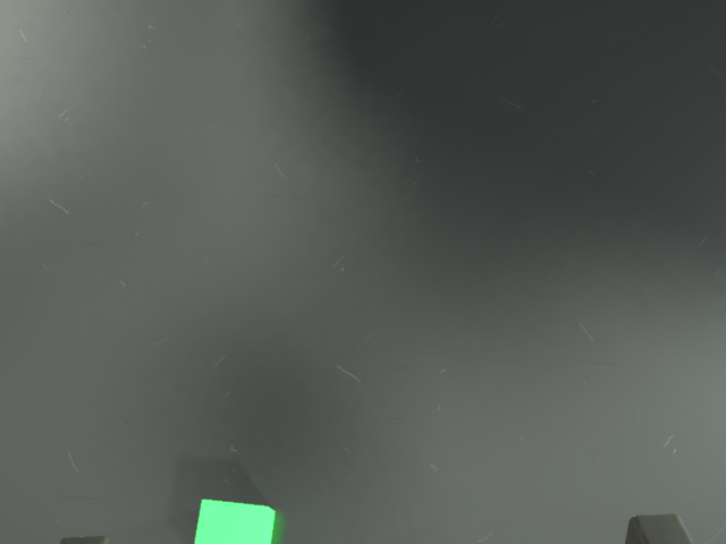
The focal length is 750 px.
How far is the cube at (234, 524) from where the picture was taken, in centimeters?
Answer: 27.9
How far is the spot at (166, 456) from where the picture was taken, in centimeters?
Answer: 31.3
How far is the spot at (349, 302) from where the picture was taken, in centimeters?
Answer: 33.9
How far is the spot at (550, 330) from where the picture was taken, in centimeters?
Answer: 33.5
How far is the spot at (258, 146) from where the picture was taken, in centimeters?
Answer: 36.9
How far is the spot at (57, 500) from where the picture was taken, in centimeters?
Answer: 30.6
